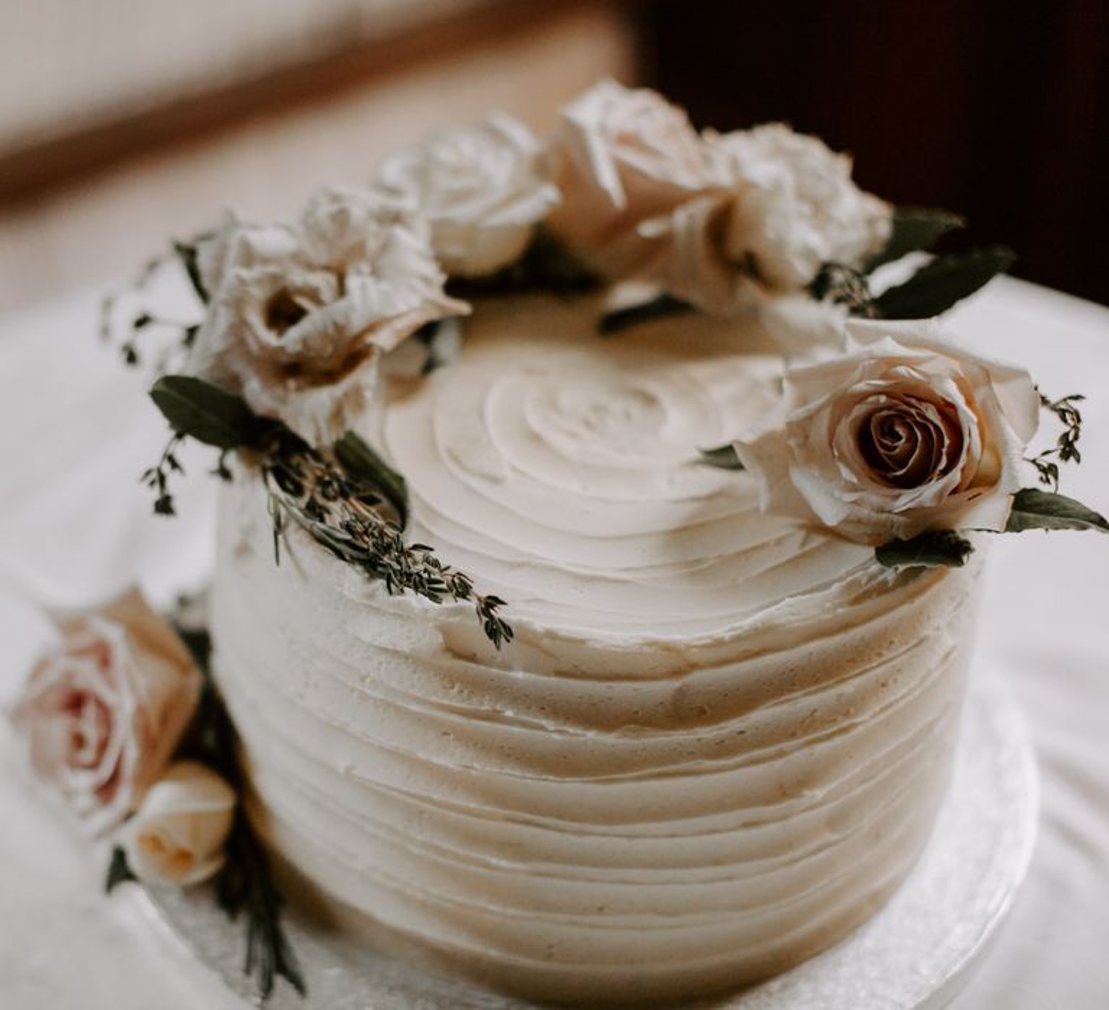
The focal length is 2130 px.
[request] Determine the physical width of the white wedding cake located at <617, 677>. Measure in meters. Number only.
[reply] 0.193
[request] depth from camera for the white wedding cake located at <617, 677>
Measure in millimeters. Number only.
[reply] 511
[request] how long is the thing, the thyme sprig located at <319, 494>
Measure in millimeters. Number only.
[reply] 111
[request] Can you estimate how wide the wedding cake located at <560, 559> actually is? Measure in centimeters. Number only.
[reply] 23.5
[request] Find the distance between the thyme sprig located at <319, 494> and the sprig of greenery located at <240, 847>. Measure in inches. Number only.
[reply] 4.8
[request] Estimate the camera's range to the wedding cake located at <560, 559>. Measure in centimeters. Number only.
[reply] 53.5
